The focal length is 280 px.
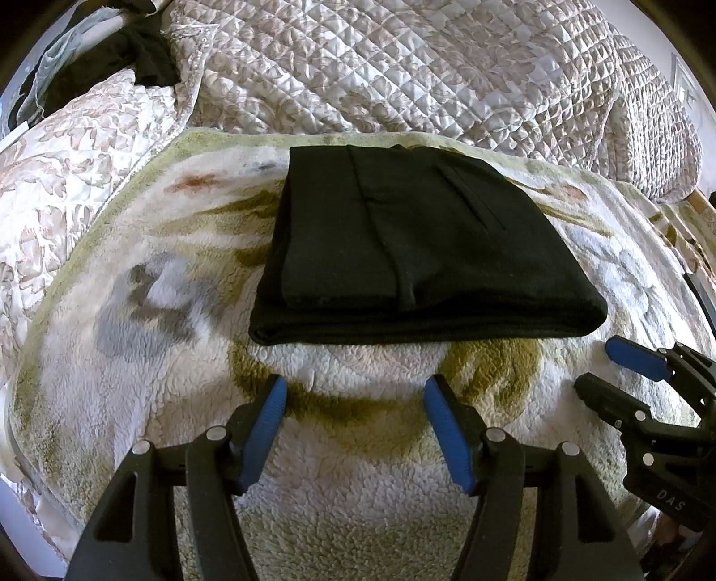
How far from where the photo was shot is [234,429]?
0.247 ft

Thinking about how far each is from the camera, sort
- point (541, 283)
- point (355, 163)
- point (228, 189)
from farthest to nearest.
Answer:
point (228, 189) → point (355, 163) → point (541, 283)

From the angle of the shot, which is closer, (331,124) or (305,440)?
(305,440)

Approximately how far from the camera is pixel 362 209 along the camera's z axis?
6.25 inches

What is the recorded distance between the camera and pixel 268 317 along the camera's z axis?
0.412 ft

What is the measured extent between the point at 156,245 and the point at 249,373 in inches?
5.38

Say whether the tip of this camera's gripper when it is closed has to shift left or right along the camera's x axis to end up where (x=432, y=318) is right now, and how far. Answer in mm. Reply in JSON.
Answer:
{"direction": "right", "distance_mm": 37}

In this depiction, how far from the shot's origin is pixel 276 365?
0.125m

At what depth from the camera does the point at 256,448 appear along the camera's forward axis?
75 millimetres

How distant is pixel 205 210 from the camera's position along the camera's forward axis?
0.655ft

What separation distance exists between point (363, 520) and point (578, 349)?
0.154m

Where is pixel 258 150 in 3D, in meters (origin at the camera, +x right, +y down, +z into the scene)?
(-0.120, -0.196, 0.292)

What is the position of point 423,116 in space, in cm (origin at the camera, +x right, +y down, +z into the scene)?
(11.0, -30.0, 35.0)

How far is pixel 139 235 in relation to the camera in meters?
0.172

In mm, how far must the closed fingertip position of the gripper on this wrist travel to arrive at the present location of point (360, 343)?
17

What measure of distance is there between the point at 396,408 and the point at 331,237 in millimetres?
91

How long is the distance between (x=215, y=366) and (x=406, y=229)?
12.1 centimetres

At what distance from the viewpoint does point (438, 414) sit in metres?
0.094

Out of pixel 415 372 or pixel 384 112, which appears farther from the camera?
pixel 384 112

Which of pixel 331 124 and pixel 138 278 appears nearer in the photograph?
pixel 138 278

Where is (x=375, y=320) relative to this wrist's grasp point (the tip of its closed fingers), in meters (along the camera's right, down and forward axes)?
(0.010, -0.028, -0.004)

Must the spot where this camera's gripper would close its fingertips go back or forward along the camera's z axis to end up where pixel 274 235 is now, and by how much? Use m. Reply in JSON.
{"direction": "forward", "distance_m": 0.036}

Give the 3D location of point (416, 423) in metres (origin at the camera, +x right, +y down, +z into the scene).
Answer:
(0.026, 0.049, 0.106)

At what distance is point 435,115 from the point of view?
1.140 ft

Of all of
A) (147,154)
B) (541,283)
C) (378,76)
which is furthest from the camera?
(378,76)

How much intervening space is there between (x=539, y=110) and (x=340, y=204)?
449mm

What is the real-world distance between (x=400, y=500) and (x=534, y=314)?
11.1cm
